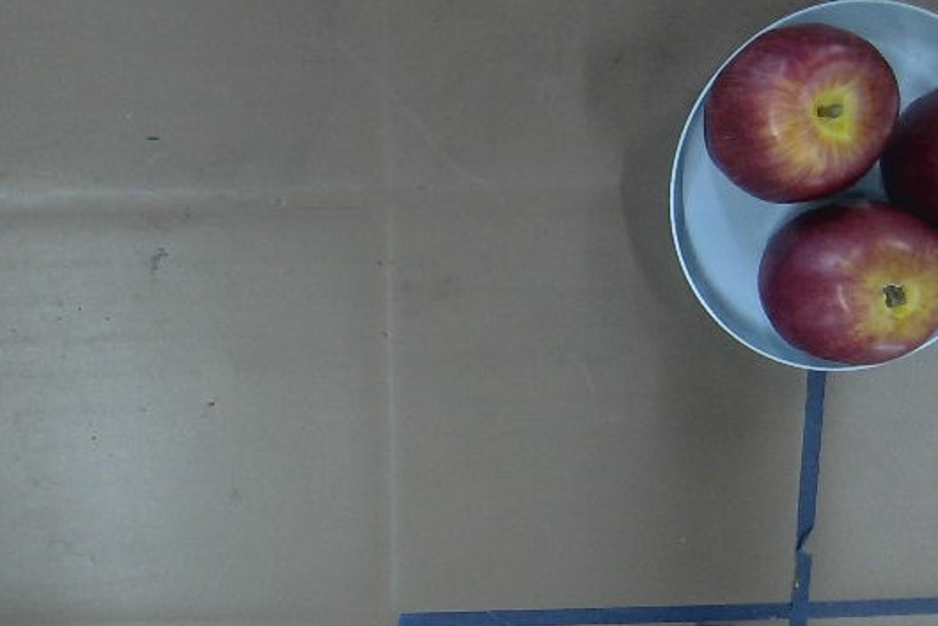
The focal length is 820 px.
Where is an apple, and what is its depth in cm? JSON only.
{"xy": [802, 109], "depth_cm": 35.3}
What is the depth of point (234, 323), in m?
0.435
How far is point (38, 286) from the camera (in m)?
0.430
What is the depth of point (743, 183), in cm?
38.3
